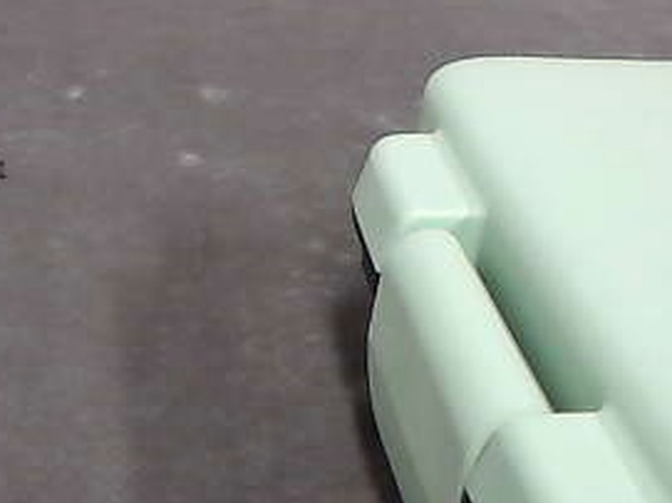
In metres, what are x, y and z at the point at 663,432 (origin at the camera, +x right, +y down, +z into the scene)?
(0.059, 0.033, 0.202)

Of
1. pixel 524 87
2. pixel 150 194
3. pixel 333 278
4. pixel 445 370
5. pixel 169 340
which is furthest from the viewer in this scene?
pixel 150 194

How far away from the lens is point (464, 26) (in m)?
0.642

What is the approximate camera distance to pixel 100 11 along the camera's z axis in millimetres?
614

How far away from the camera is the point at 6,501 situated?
0.286 m

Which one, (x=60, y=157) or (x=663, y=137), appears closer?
(x=663, y=137)

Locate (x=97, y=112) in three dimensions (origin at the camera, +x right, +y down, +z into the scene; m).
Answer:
(-0.105, -0.061, 0.496)

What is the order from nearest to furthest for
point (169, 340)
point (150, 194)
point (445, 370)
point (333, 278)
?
point (445, 370), point (169, 340), point (333, 278), point (150, 194)

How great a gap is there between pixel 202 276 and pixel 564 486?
0.700ft

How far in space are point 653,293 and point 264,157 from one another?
0.260m

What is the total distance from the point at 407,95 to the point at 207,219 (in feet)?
0.530

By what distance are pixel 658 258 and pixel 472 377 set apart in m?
0.052

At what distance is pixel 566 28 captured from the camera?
0.652 meters

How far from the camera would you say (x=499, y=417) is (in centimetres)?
22.1

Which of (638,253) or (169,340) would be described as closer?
(638,253)

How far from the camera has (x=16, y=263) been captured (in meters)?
0.384

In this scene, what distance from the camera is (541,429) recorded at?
0.209 m

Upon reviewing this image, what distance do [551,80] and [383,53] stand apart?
0.262 meters

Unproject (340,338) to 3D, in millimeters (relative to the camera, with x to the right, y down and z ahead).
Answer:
(2, 28, 364)

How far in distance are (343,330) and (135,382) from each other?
7.3 centimetres

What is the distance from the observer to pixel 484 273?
278mm

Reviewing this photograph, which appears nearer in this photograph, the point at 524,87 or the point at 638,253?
the point at 638,253

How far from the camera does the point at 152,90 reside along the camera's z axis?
0.524 metres
